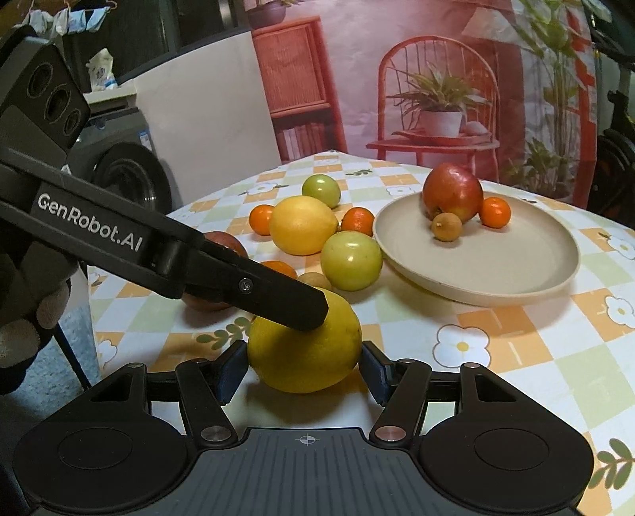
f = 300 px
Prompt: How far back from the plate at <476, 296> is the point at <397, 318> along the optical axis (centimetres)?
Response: 3.4 cm.

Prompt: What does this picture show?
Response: A black gripper is closing around a yellow fruit on a table covered with a checked, flowered cloth, with more fruit and a plate nearby.

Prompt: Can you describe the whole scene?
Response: Black gripper jaws hold a yellow fruit on a table with a checked floral cloth, and another black robotic arm reaches in from the left. Green, orange, yellow and reddish fruits are scattered on the cloth, and a few more sit on a round beige plate. Behind the table are a front-loading washing machine and a curtain printed with a chair and potted plants.

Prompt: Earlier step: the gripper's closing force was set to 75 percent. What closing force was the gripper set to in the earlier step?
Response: It was set to 75 percent.

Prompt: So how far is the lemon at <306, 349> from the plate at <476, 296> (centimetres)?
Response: 11.7 cm.

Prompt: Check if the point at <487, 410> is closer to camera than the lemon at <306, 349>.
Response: Yes.

